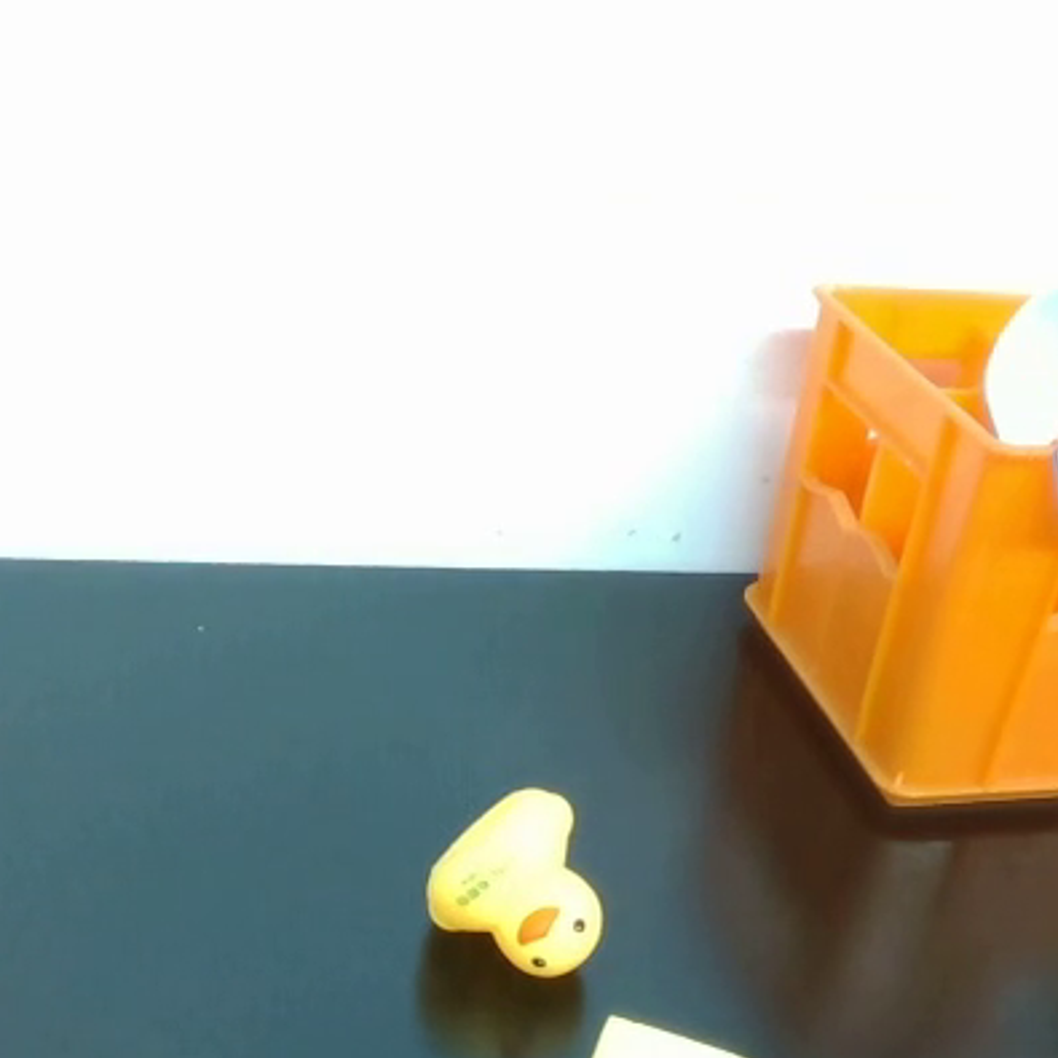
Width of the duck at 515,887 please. The duck at 515,887 is roughly 1.7 inches across.
